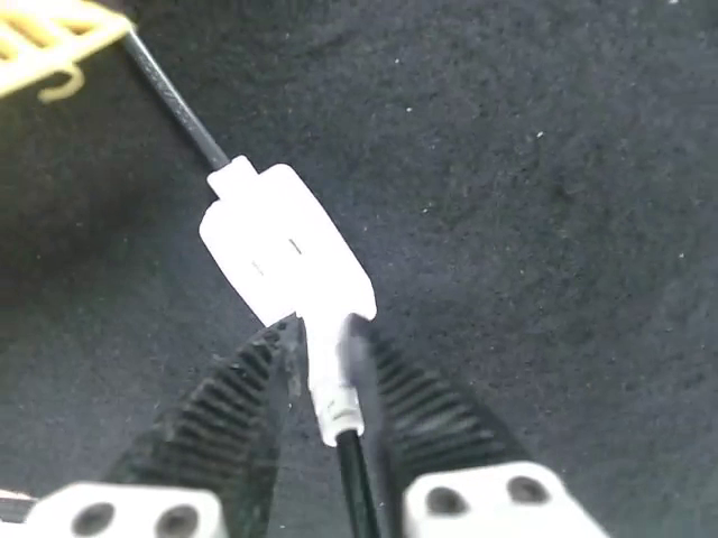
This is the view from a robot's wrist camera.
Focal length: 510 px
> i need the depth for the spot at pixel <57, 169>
Measured from the camera, the spot at pixel <57, 169> is 5.6 in away.
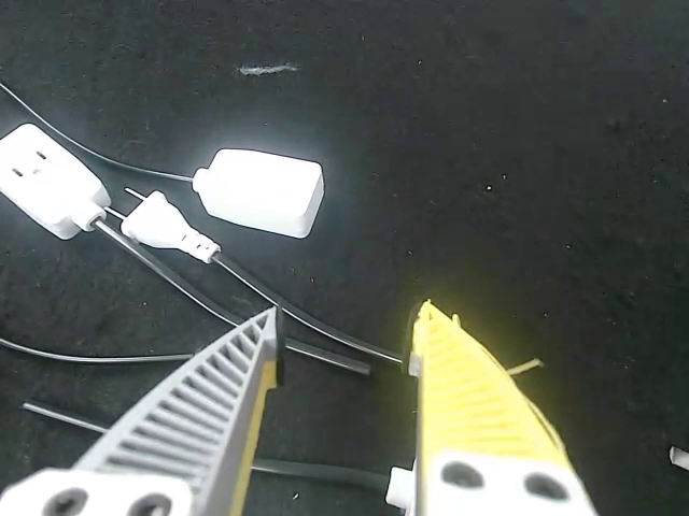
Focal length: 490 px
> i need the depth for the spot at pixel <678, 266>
Measured from the camera, the spot at pixel <678, 266> is 8.5 in away.
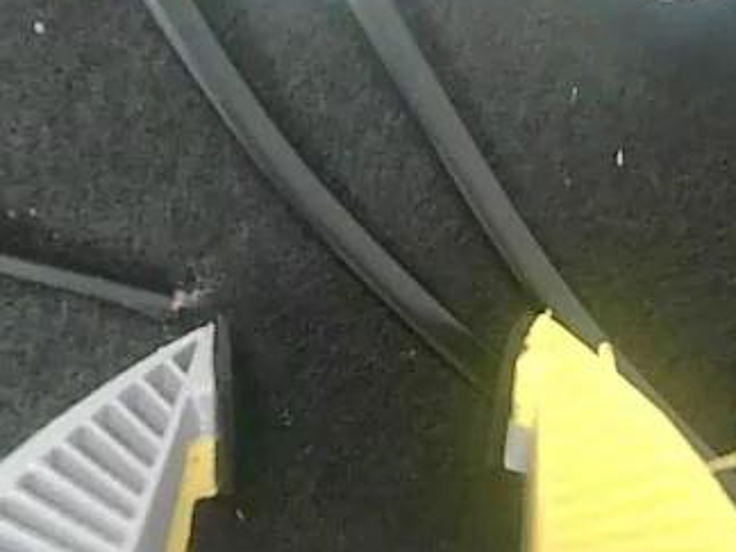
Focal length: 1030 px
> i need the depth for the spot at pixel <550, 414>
Measured from the camera, the spot at pixel <550, 414> is 3.9 in away.
